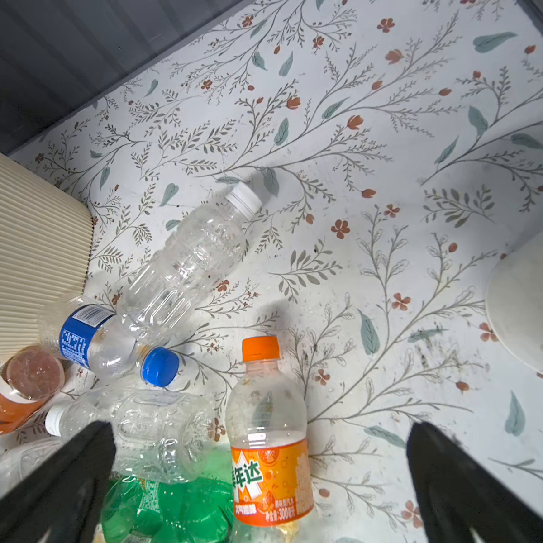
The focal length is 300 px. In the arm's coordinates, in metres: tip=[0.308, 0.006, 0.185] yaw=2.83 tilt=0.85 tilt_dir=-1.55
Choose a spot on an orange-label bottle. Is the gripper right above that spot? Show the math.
Orange-label bottle: at (268, 451)
Going straight down, the gripper lands at: (332, 397)
Offset right in the picture: about -0.038 m
Offset up in the picture: about -0.029 m
Picture right, in the arm's axes = (cos(yaw), sin(yaw)) = (cos(2.83), sin(2.83)) = (-0.952, 0.307)
Picture up, in the arm's axes = (-sin(yaw), cos(yaw)) = (-0.307, -0.952)
Move = offset right * picture right + offset up * picture up = -0.038 * (-0.952, 0.307) + (-0.029) * (-0.307, -0.952) = (0.045, 0.016) m
Goal = tip + move = (0.308, 0.006) + (0.045, 0.016) = (0.353, 0.022) m
Distance to move = sqrt(0.045^2 + 0.016^2) = 0.048 m
Lined up (within 0.02 m)? 0.048 >= 0.02, so no
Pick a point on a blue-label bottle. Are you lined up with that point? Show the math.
Blue-label bottle: at (96, 336)
Going straight down, the gripper lands at: (332, 397)
Offset right in the picture: about -0.202 m
Offset up in the picture: about 0.049 m
Picture right, in the arm's axes = (cos(yaw), sin(yaw)) = (cos(2.83), sin(2.83)) = (-0.952, 0.307)
Picture up, in the arm's axes = (-sin(yaw), cos(yaw)) = (-0.307, -0.952)
Move = offset right * picture right + offset up * picture up = -0.202 * (-0.952, 0.307) + 0.049 * (-0.307, -0.952) = (0.177, -0.109) m
Goal = tip + move = (0.308, 0.006) + (0.177, -0.109) = (0.485, -0.103) m
Distance to move = sqrt(0.177^2 + (-0.109)^2) = 0.208 m
Lined up (within 0.02 m)? 0.208 >= 0.02, so no
